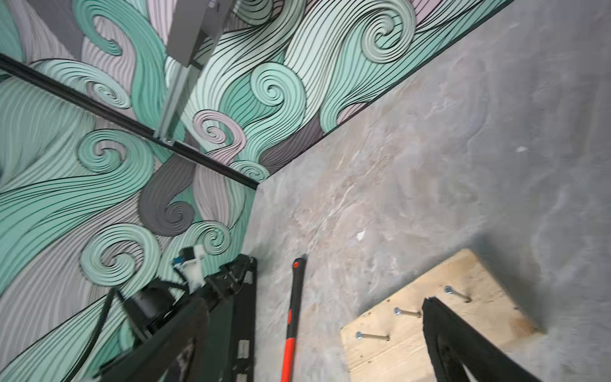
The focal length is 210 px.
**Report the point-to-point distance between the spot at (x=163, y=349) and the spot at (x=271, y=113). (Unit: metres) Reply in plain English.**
My estimate is 0.641 m.

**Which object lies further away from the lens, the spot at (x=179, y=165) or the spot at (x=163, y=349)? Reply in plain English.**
The spot at (x=179, y=165) is the farther one.

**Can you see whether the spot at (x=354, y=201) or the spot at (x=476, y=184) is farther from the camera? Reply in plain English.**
It would be the spot at (x=354, y=201).

